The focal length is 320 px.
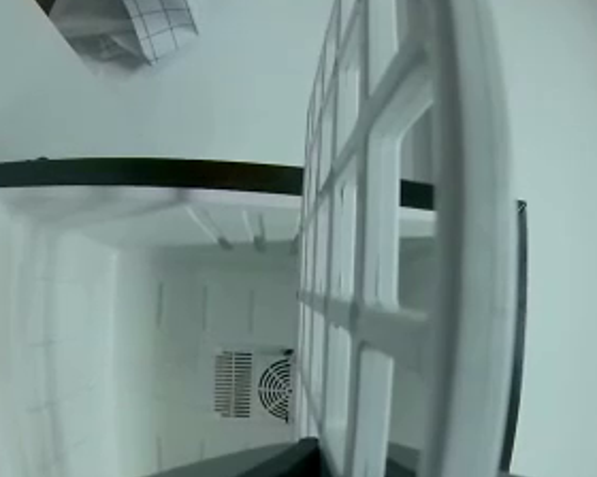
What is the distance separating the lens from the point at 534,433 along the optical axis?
2.300ft

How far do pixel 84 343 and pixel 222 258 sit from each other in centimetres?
19.7

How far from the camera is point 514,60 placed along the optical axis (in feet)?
2.887

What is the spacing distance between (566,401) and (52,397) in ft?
3.978

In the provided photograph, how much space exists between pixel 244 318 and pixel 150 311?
123 mm

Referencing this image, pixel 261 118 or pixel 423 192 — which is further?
pixel 261 118

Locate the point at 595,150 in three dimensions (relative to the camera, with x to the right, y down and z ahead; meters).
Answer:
(1.013, -0.342, 0.856)

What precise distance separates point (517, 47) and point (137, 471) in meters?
1.463

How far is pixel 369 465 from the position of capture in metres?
0.067

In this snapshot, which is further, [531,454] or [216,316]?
[531,454]

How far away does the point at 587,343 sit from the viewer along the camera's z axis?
29.61 inches

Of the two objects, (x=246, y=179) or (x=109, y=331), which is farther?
(x=109, y=331)

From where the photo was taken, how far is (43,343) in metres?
0.260

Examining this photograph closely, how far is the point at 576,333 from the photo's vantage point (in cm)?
75.6

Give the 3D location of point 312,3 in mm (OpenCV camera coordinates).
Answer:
(34, -766, 945)

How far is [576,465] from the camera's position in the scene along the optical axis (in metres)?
0.686

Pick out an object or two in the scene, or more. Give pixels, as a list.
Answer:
- shelf [461,158]

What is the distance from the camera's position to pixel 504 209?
0.041 m
